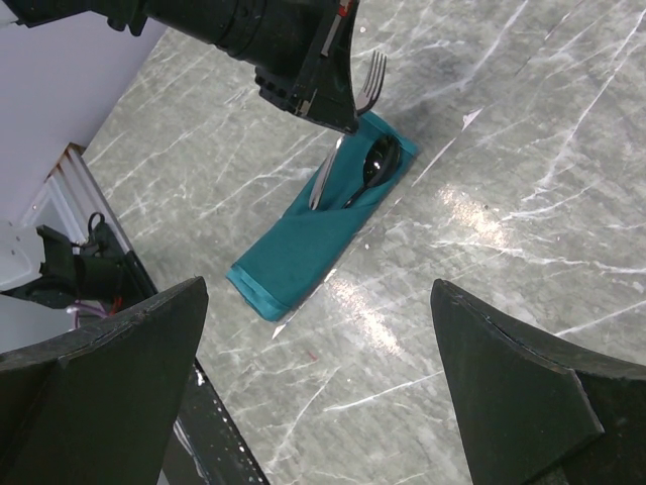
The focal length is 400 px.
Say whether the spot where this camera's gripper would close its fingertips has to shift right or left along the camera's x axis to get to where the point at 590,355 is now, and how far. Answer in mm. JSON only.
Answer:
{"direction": "right", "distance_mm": 58}

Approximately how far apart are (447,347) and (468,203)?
27.1 centimetres

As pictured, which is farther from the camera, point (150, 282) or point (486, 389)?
point (150, 282)

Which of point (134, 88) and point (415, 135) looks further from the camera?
point (134, 88)

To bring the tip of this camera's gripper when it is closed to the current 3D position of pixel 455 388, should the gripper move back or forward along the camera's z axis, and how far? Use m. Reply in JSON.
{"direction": "back", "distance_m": 0.028}

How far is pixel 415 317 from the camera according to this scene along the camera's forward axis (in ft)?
1.250

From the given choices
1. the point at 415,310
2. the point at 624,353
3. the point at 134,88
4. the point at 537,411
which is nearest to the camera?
the point at 537,411

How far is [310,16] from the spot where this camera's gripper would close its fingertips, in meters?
0.227

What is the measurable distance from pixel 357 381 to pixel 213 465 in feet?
0.693

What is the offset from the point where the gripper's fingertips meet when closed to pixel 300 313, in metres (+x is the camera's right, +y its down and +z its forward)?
(-0.028, 0.062, 0.290)

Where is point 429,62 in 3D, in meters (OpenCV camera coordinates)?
(0.104, -0.188, 0.417)

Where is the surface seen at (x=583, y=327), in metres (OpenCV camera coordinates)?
(0.205, 0.071, 0.317)

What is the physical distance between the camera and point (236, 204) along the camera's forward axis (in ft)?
1.665

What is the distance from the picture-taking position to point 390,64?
439mm

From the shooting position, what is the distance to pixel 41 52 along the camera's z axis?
1.927ft

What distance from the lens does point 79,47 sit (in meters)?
0.614

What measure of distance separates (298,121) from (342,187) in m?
0.122

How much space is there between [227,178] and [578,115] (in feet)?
1.301

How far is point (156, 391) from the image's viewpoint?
0.109 m

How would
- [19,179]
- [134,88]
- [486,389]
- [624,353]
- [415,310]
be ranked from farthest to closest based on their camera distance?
1. [19,179]
2. [134,88]
3. [415,310]
4. [624,353]
5. [486,389]

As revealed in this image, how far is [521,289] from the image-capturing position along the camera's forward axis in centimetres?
34.3

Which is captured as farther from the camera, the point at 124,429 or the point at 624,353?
the point at 624,353

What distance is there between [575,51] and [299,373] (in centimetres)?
41.1

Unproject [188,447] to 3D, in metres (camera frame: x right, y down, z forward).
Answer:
(-0.172, 0.249, 0.474)

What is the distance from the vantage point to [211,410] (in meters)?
0.472

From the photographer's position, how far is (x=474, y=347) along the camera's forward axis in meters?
0.105

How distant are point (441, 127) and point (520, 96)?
0.076m
